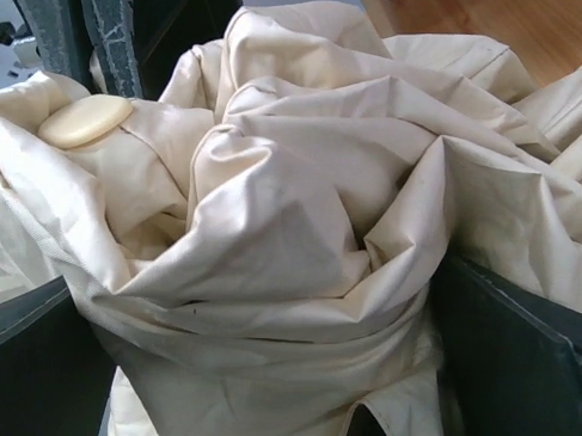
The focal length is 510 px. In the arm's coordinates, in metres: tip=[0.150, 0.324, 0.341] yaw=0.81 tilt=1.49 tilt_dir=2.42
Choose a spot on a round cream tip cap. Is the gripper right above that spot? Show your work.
Round cream tip cap: pixel (92, 117)
Going straight down, the gripper lands at: (265, 260)
Offset right in the picture ~ 0.003 m
Offset up in the picture ~ -0.002 m
Picture right, in the arm's axes = (cos(yaw), sin(yaw)) = (cos(0.81), sin(0.81)) = (0.689, 0.724)
Picture up, in the arm's axes = (-sin(yaw), cos(yaw)) = (-0.724, 0.689)
Move = offset right * picture right + offset up * picture up = 0.003 * (0.689, 0.724) + (-0.002) * (-0.724, 0.689) = (0.004, 0.001) m
Goal = tip + move = (0.150, 0.324) + (0.004, 0.001) = (0.154, 0.325) m
Distance to move = sqrt(0.004**2 + 0.001**2) = 0.004 m
Lined up (within 0.02 m)? 0.004 < 0.02, so yes
